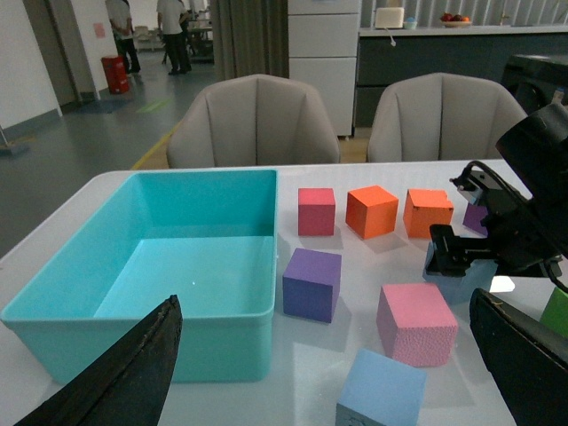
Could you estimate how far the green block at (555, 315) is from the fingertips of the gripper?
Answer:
40.1 centimeters.
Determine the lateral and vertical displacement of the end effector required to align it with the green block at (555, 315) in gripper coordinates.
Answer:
28.2 centimeters right; 20.8 centimeters down.
